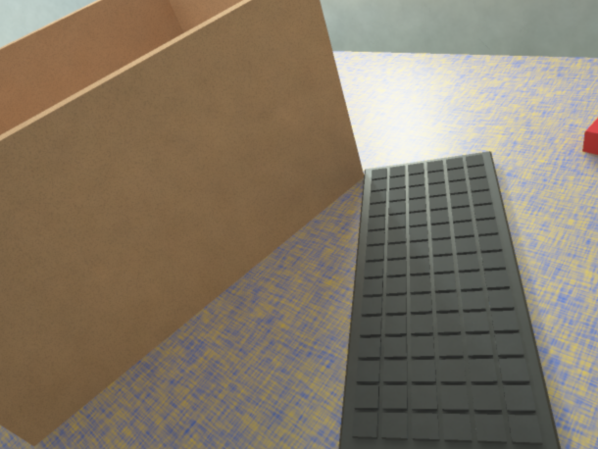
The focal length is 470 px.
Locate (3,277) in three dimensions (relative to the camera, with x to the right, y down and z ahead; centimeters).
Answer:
(-20.4, 3.7, 32.3)

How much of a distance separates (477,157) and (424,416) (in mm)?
270

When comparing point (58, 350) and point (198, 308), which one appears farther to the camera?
point (198, 308)

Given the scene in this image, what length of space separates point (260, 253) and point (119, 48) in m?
0.33

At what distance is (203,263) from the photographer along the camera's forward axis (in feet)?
1.40

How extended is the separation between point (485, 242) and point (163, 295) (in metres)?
0.28

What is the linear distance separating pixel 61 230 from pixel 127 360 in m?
0.14

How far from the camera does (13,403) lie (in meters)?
0.36

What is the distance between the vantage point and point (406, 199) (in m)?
0.45

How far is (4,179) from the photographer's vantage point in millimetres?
301

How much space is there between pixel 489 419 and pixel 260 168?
0.882 feet

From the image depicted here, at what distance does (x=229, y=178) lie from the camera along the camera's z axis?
1.344ft

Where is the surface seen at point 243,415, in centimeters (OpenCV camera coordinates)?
(-4.2, 14.4, 35.2)

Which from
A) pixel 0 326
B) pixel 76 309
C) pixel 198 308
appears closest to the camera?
pixel 0 326

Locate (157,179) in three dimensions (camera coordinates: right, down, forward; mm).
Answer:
(-111, -35, 367)

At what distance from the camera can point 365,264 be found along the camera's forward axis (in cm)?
40.3

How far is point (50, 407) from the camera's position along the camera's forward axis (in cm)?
38.3

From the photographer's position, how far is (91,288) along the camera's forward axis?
0.37m

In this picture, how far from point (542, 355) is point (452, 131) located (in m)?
0.29

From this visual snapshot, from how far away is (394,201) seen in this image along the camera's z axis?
17.88 inches

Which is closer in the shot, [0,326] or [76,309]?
[0,326]

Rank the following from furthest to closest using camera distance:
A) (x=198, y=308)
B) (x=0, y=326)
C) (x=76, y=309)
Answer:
(x=198, y=308) > (x=76, y=309) > (x=0, y=326)
